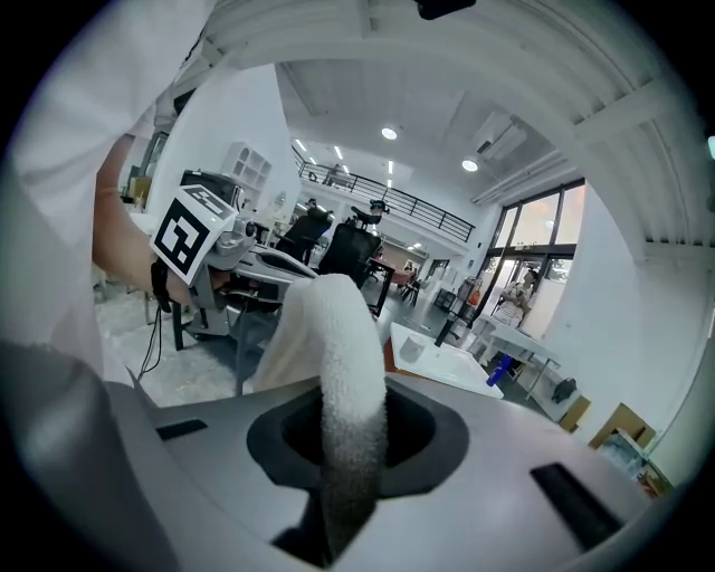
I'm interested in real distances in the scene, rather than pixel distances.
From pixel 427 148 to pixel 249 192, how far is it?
6.42m

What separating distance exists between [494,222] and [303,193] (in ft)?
26.91

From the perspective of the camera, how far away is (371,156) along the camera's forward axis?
20.550 ft

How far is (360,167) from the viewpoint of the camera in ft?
22.42

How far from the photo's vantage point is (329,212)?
2033mm

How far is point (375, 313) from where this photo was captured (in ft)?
9.05

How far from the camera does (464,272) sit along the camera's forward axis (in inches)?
246.41

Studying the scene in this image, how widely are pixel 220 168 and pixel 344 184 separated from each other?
5665 millimetres

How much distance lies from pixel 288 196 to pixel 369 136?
408.3 cm

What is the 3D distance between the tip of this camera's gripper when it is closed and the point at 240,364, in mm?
1124

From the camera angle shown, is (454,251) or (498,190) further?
(454,251)

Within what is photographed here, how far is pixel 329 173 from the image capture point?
697.0cm

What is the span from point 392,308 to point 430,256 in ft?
15.60

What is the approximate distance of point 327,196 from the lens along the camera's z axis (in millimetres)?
6745

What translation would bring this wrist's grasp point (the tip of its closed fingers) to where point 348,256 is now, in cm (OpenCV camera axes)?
(-14.0, -37.0, 183.5)

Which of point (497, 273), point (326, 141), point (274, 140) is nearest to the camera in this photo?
point (274, 140)

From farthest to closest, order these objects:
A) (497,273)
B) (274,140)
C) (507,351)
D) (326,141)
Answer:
(326,141) > (497,273) > (274,140) > (507,351)

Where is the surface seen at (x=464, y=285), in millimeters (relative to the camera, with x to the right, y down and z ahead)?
(3946, 81, 5771)

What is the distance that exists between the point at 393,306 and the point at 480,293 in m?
3.43

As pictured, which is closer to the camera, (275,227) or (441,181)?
(275,227)

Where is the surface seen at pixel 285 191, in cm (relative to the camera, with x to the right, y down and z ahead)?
(-237.6, -290.9, 464.6)

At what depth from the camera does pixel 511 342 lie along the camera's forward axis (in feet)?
5.48

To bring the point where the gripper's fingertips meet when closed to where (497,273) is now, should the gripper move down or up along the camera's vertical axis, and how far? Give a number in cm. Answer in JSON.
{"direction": "up", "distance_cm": 38.4}

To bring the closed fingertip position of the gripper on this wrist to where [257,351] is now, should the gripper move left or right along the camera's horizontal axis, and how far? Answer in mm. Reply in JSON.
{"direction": "left", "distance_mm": 835}

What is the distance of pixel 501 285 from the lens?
4.26 meters

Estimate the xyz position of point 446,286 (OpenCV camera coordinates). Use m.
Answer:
(3.683, 0.139, 6.713)
